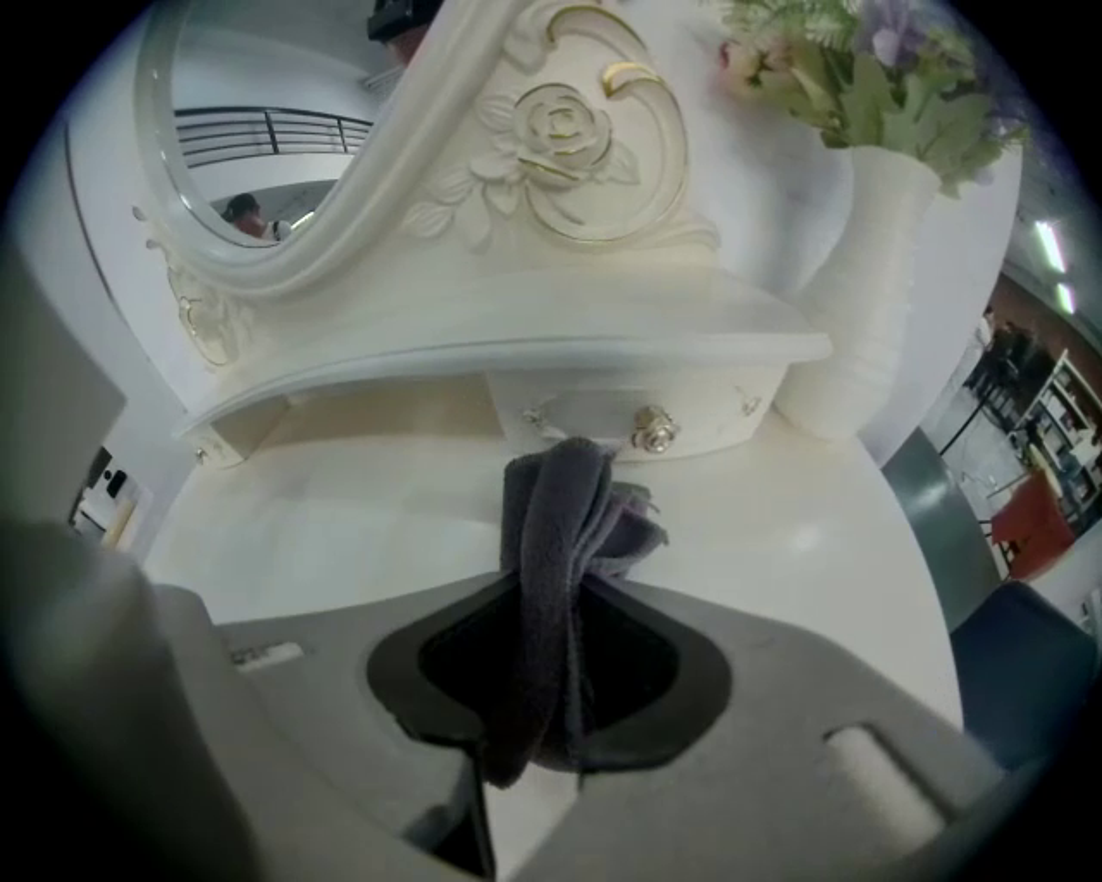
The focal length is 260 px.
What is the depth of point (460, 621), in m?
0.063
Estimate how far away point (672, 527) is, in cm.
13.4
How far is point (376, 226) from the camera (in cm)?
14.7
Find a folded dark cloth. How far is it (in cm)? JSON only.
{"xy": [560, 500], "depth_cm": 10.6}
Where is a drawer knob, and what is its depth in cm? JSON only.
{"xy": [651, 431], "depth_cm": 12.3}
